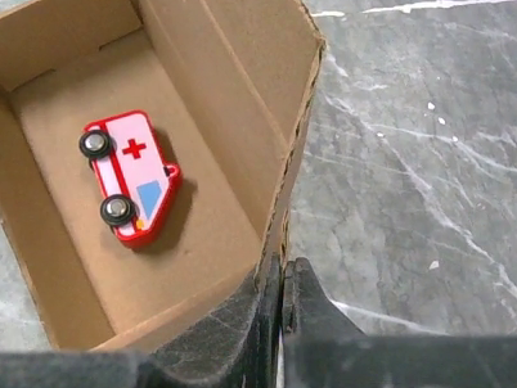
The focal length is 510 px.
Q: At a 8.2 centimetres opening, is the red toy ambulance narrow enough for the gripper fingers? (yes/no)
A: Yes.
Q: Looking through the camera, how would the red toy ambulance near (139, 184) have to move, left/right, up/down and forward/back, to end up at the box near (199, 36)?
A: Right: 4.7 centimetres, up: 4.9 centimetres and back: 7.8 centimetres.
